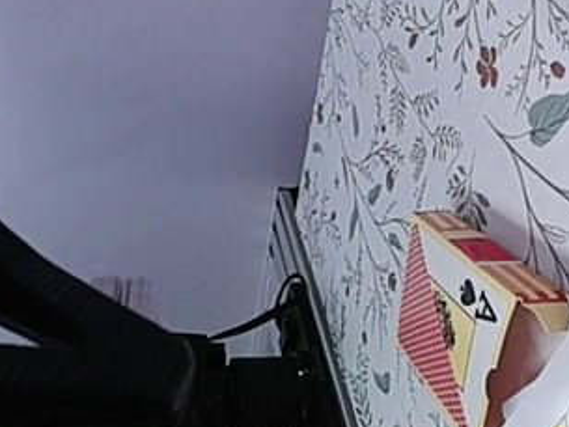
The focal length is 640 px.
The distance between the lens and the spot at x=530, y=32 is 21.9 centimetres.
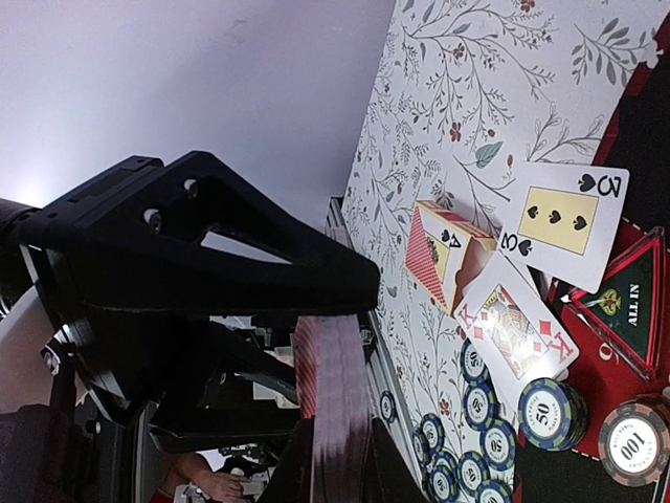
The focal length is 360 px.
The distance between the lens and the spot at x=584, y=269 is 14.8 centimetres.
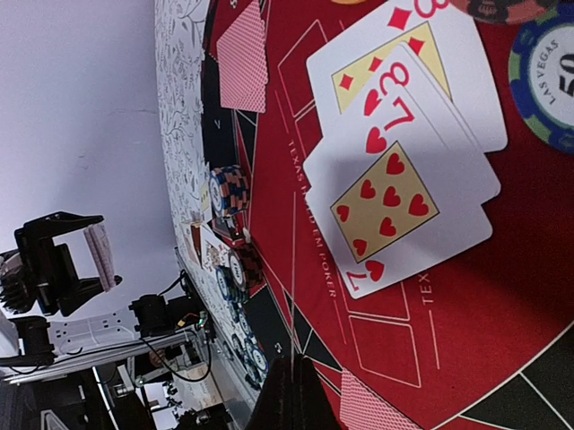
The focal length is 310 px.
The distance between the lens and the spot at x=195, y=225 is 39.6 centimetres.
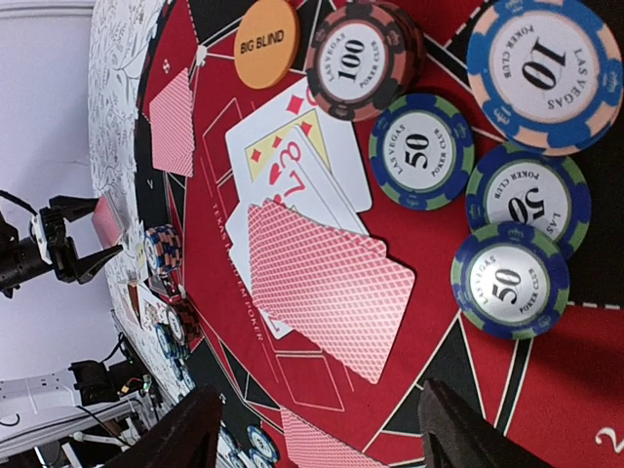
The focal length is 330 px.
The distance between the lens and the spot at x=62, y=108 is 54.7 centimetres.
